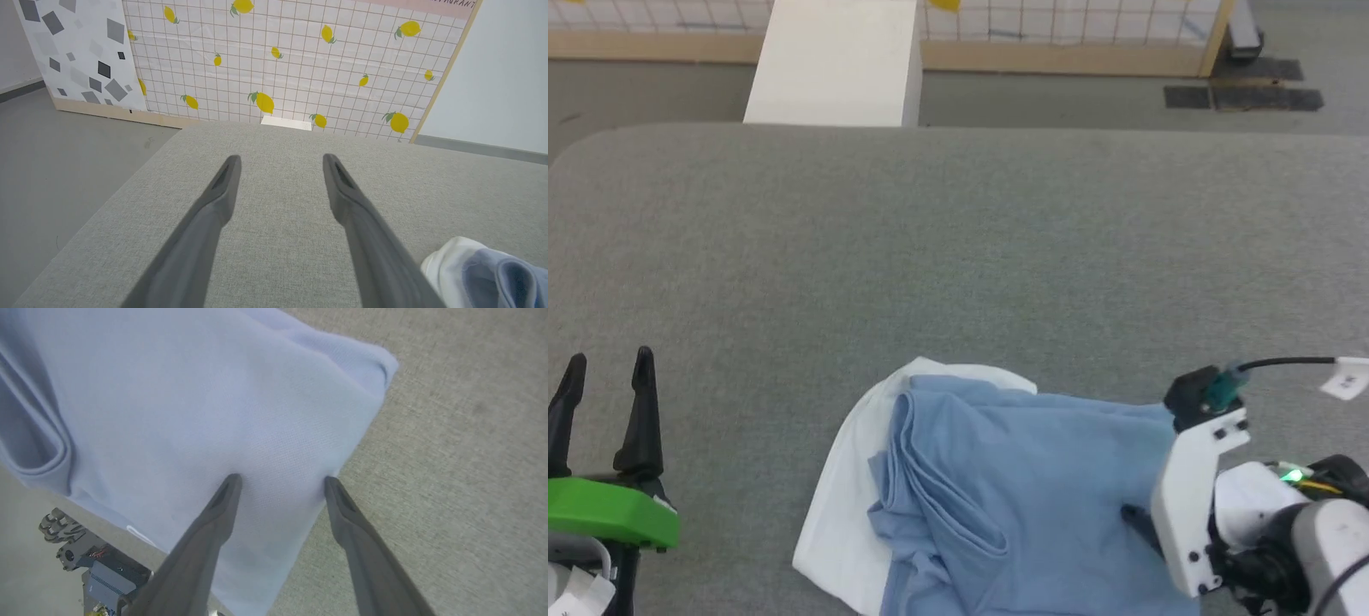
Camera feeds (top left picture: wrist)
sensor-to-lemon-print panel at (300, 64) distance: 77.6 centimetres.
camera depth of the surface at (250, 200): 24.8 centimetres.
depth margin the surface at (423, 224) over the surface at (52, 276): 5.6 centimetres.
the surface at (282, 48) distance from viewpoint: 75.4 centimetres.
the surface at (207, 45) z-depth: 77.7 centimetres.
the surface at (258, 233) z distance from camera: 21.4 centimetres.
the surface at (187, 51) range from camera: 79.5 centimetres.
